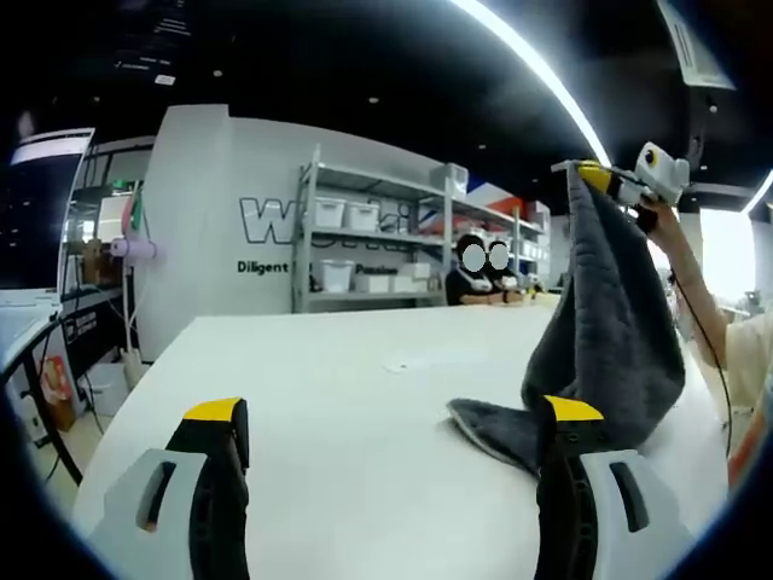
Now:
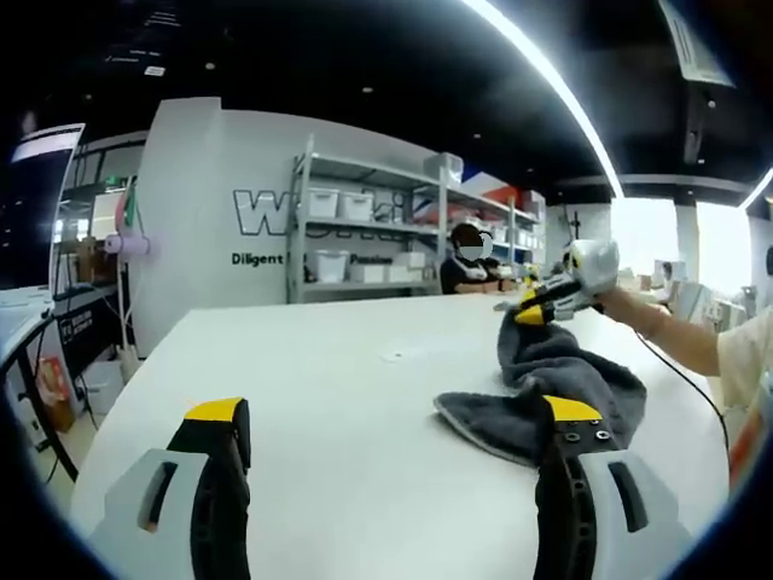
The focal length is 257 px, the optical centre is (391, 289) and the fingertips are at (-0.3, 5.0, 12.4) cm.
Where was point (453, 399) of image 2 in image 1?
[464, 405]
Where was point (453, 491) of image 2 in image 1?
[461, 494]
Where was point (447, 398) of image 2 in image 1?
[458, 403]
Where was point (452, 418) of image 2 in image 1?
[462, 423]
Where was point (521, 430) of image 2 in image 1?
[526, 438]
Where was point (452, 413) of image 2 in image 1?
[462, 418]
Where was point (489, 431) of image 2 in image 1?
[495, 437]
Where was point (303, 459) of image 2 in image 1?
[308, 464]
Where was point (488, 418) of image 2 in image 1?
[496, 425]
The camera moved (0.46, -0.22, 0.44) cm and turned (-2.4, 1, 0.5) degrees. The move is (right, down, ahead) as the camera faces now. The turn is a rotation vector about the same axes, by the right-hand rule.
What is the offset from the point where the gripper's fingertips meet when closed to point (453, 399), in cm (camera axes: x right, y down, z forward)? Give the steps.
Match in image 1: (464, 405)
Lens distortion: small
With the camera's turn undone = (464, 405) rotated by (2.4, -1, -0.5) degrees = (459, 391)
Parallax in y = 391 − 399 = -8 px, too small to triangulate
Estimated depth ≈ 26.3 cm
Right of the camera ≈ 7.0 cm
Down from the camera ≈ 12.4 cm
Offset = (right, down, depth) − fingertips = (7.0, 12.4, 26.3) − (-0.3, 5.0, 12.4) = (7.3, 7.4, 13.9) cm
If I closed now, would that point be between the fingertips? no
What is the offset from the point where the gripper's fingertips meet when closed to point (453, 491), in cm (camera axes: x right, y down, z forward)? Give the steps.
Match in image 1: (461, 494)
Lens distortion: too large to triangulate
Estimated depth ≈ 15.4 cm
Right of the camera ≈ 5.0 cm
Down from the camera ≈ 16.2 cm
Offset = (right, down, depth) − fingertips = (5.0, 16.2, 15.4) − (-0.3, 5.0, 12.4) = (5.3, 11.2, 3.0) cm
If I closed now, would that point be between the fingertips? no
